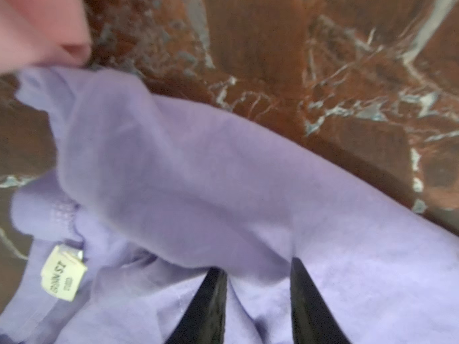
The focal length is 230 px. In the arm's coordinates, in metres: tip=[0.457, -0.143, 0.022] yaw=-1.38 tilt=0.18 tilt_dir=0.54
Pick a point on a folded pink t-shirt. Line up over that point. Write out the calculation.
Folded pink t-shirt: pixel (0, 3)
Where the gripper would land: (255, 273)
Error right in the image ≈ -0.055 m
Error up in the image ≈ 0.089 m
Image right, in the arm's axes = (cos(yaw), sin(yaw)) = (cos(-1.38), sin(-1.38)) = (0.190, -0.982)
Image up, in the arm's axes = (-sin(yaw), cos(yaw)) = (0.982, 0.190)
Move = error right × image right + error up × image up = -0.055 × (0.190, -0.982) + 0.089 × (0.982, 0.190) = (0.077, 0.071) m
Goal = tip + move = (0.457, -0.143) + (0.077, 0.071) = (0.534, -0.072) m
Distance to move = √(0.077² + 0.071²) = 0.105 m
Lined up already (within 0.02 m)? 0.105 ≥ 0.02, so no
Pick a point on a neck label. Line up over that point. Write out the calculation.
Neck label: pixel (64, 272)
Where the gripper would land: (255, 273)
Error right in the image ≈ -0.088 m
Error up in the image ≈ -0.006 m
Image right, in the arm's axes = (cos(yaw), sin(yaw)) = (cos(-1.38), sin(-1.38)) = (0.190, -0.982)
Image up, in the arm's axes = (-sin(yaw), cos(yaw)) = (0.982, 0.190)
Move = error right × image right + error up × image up = -0.088 × (0.190, -0.982) + (-0.006) × (0.982, 0.190) = (-0.023, 0.085) m
Goal = tip + move = (0.457, -0.143) + (-0.023, 0.085) = (0.434, -0.058) m
Distance to move = √((-0.023)² + 0.085²) = 0.088 m
Lined up already (within 0.02 m)? 0.088 ≥ 0.02, so no
